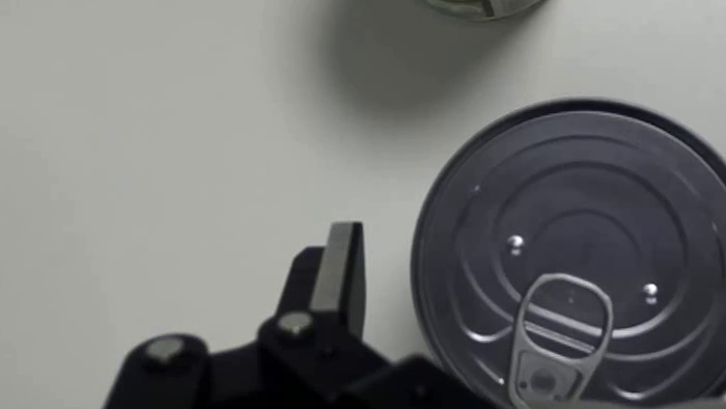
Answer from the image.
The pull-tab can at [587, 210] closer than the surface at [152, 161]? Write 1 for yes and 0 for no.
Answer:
1
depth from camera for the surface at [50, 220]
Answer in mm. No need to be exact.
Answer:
301mm
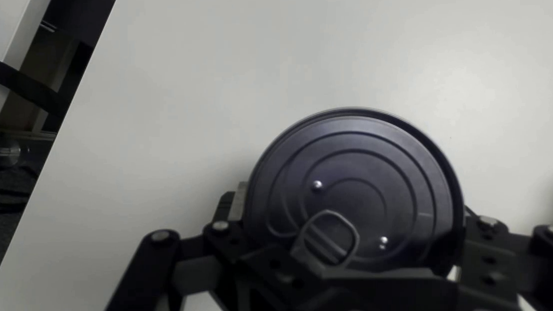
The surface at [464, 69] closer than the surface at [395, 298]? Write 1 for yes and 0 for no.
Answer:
0
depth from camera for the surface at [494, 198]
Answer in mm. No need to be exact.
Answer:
327mm
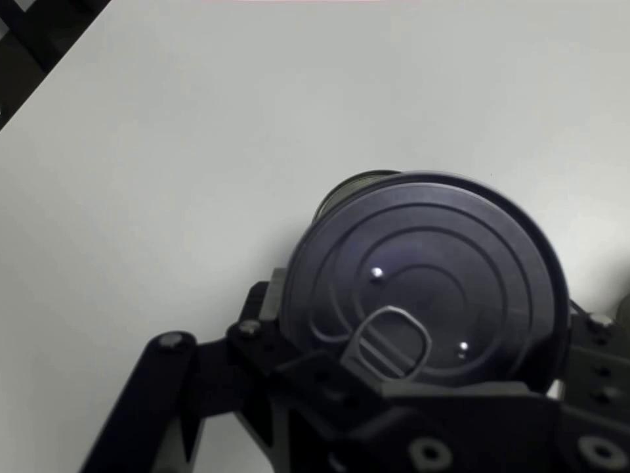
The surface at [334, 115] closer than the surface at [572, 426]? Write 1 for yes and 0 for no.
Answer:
0
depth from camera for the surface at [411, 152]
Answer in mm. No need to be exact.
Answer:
346mm
